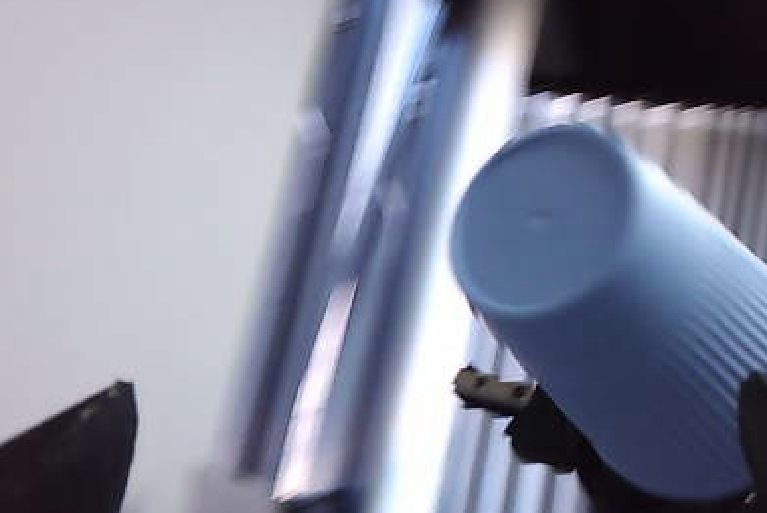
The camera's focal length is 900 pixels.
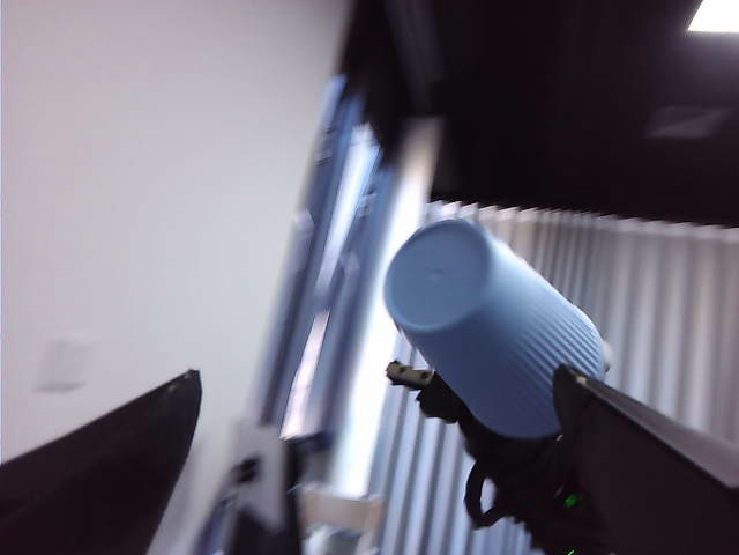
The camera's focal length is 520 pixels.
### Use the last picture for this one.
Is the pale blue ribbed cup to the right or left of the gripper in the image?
Right.

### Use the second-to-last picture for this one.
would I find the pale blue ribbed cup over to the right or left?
Right.

